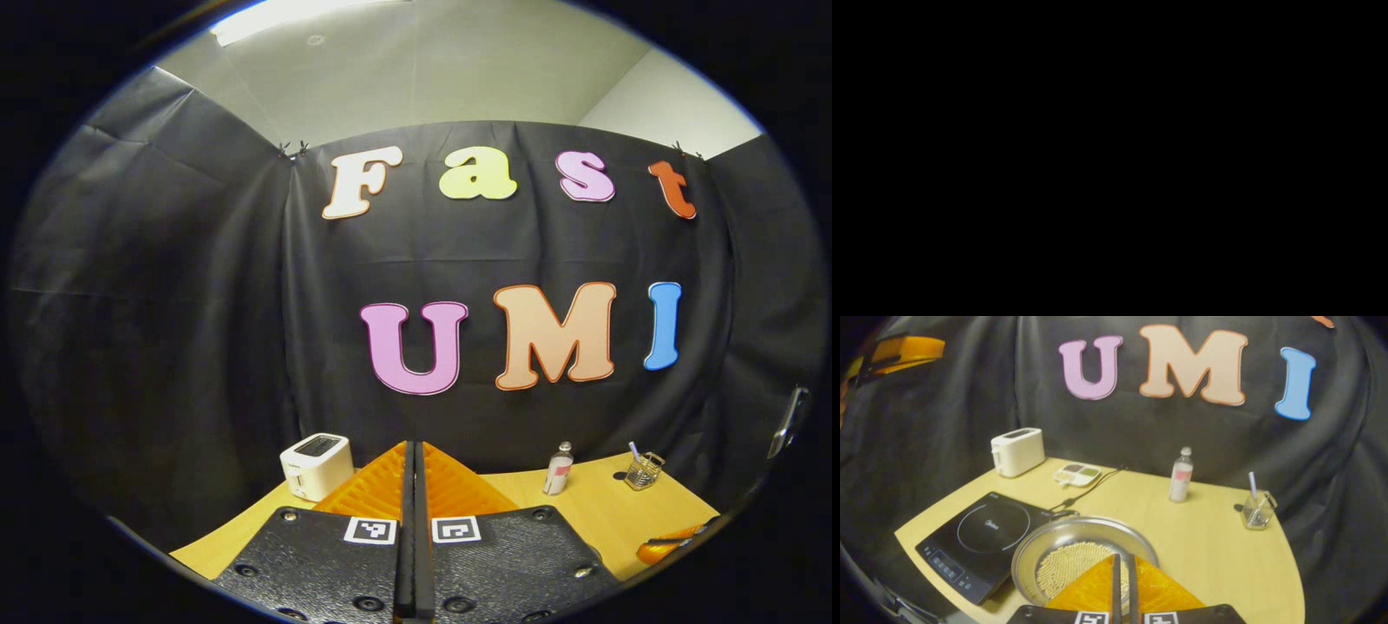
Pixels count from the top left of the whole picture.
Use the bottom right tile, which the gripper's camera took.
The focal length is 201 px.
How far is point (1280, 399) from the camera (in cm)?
55.6
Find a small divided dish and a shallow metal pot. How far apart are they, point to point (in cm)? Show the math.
Small divided dish: pixel (1077, 475), depth ~ 78.3 cm
Shallow metal pot: pixel (1073, 542), depth ~ 44.1 cm
Offset in the image plane ~ 19.1 cm
Depth offset = 78.3 - 44.1 = 34.2 cm
Total distance = sqrt(offset in the image plane**2 + depth offset**2) = sqrt(19.1**2 + 34.2**2) = 39.2 cm
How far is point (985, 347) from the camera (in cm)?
61.8
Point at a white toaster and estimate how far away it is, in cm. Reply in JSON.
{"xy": [1017, 450], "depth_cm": 72.7}
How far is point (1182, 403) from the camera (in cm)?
70.7
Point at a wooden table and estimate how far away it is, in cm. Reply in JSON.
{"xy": [1224, 568], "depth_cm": 39.1}
